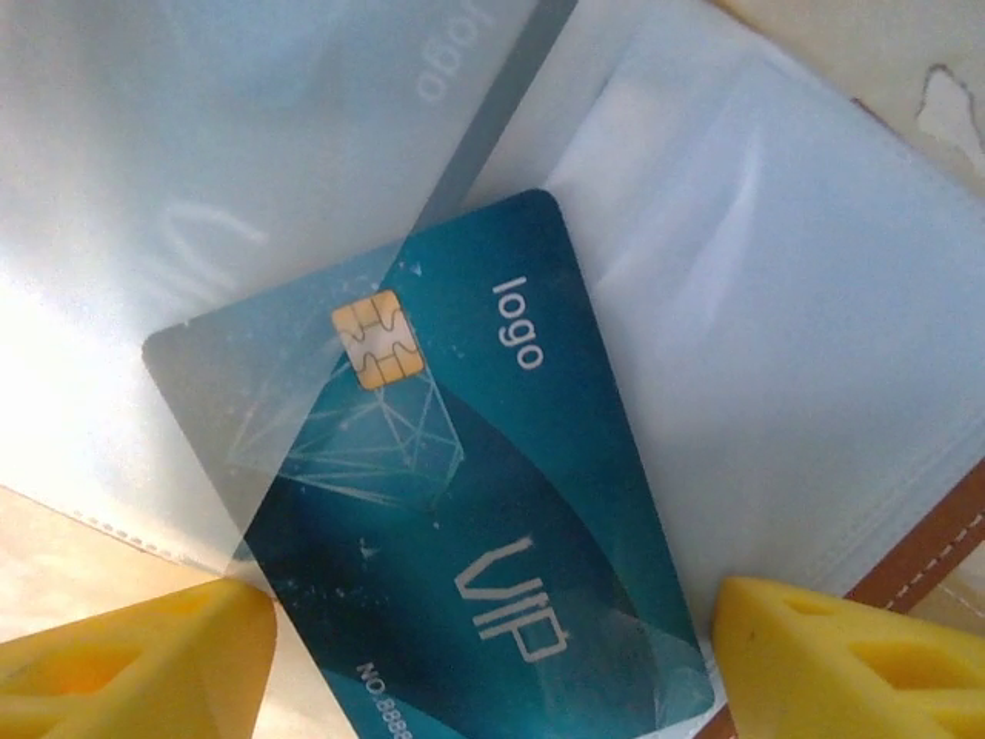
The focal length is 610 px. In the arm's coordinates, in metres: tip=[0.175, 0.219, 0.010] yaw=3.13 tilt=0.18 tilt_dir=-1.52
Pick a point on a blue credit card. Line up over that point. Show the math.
Blue credit card: at (456, 542)
Spot straight below the gripper: (496, 604)
Offset right in the image ≈ -0.005 m
Offset up in the image ≈ 0.013 m
Image right, in the arm's axes = (cos(yaw), sin(yaw)) = (cos(3.13), sin(3.13)) = (-1.000, 0.012)
Image up, in the arm's axes = (-sin(yaw), cos(yaw)) = (-0.012, -1.000)
Move = offset right × image right + offset up × image up = -0.005 × (-1.000, 0.012) + 0.013 × (-0.012, -1.000) = (0.005, -0.013) m
Target = tip + move = (0.175, 0.219) + (0.005, -0.013) = (0.180, 0.206) m
Distance to move = √(0.005² + (-0.013)²) = 0.014 m
Lined up to begin with (within 0.02 m)? 0.014 < 0.02, so yes
